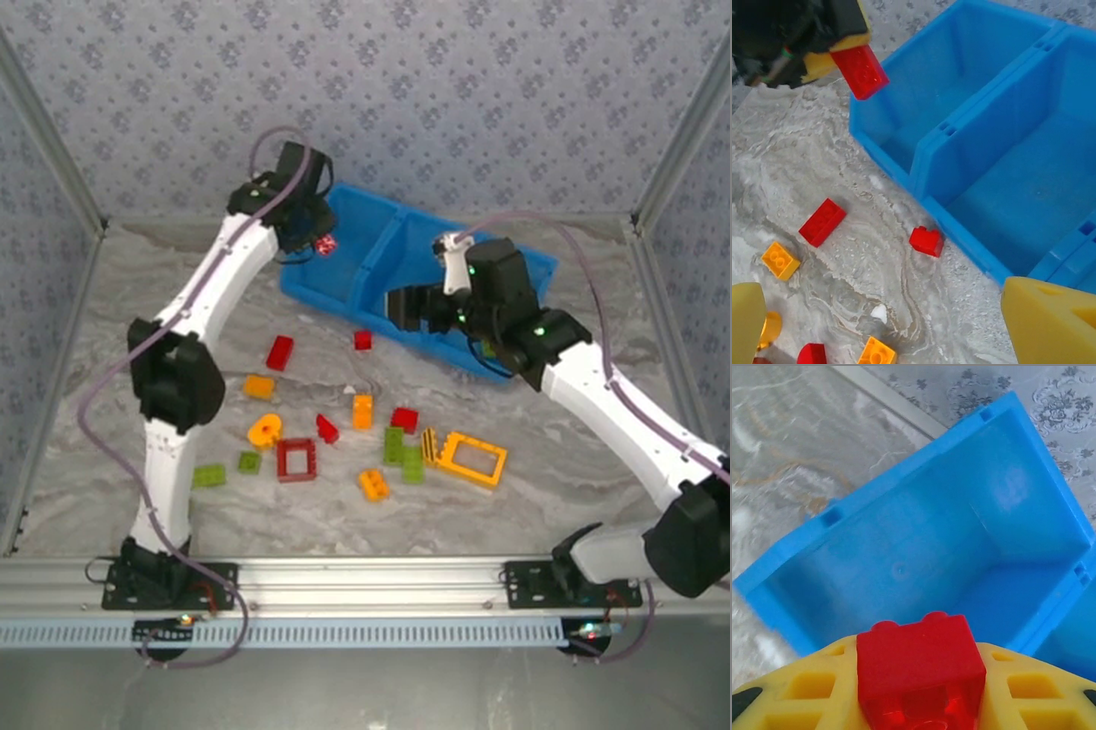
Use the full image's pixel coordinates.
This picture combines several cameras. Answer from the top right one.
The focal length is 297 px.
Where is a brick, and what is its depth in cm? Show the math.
Position in the image: (860, 67)
Endpoints: (844, 78), (877, 59)
Size in the image = √((877 − 844)² + (78 − 59)²) = 38 px
Physical size ≈ 3.5 cm
Distance from the camera = focal length × physical size / size in the image = 297 × 3.5 / 38 = 27.4 cm
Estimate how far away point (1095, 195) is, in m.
0.318
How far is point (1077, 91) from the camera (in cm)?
33.8
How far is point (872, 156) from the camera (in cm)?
41.7
